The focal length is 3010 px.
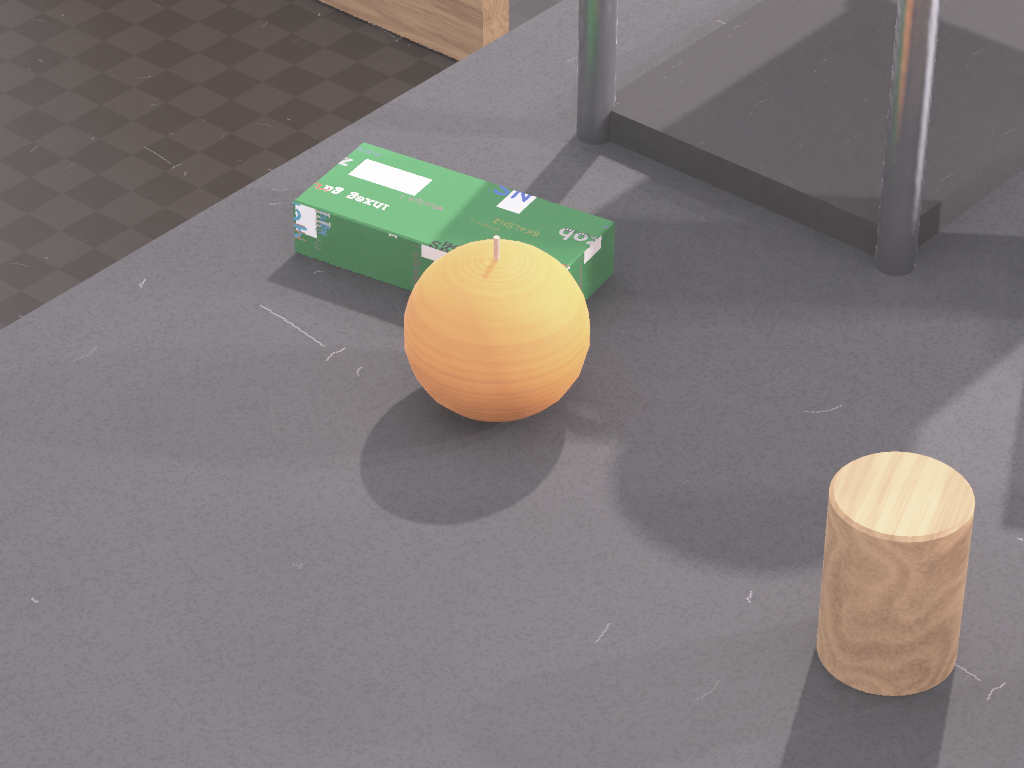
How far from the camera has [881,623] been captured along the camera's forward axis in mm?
1059

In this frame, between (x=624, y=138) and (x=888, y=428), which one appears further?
(x=624, y=138)

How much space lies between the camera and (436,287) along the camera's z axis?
3.873ft

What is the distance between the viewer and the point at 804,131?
4.468 feet

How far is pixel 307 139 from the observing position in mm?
2853

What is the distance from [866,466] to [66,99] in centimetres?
195.0

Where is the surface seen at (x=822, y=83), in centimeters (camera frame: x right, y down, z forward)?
(14.4, -13.9, 139.6)

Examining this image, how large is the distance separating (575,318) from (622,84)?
27.2cm

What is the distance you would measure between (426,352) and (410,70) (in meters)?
1.804

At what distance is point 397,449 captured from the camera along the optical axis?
119.7 cm

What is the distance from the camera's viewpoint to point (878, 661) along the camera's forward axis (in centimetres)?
106.9

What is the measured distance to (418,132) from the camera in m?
1.392

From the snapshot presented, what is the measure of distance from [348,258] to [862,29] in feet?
0.985

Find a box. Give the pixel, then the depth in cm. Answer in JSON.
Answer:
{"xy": [434, 215], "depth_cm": 128.4}

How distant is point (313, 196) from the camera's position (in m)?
1.296

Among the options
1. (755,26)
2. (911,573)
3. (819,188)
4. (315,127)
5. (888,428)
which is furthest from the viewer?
(315,127)

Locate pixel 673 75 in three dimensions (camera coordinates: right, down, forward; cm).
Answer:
(7.5, -14.4, 140.2)

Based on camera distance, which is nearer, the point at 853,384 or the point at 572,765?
the point at 572,765
